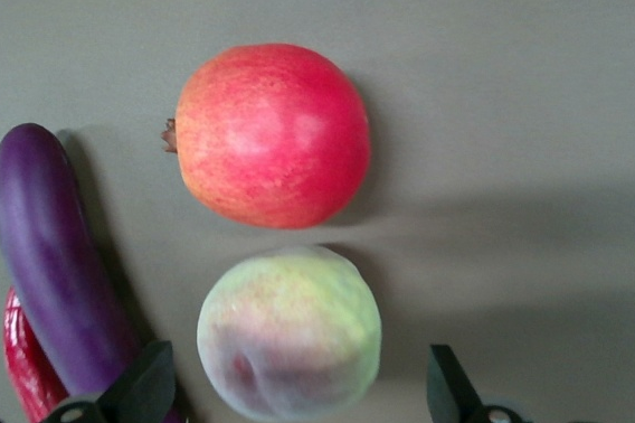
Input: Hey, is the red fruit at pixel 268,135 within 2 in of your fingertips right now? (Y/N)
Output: N
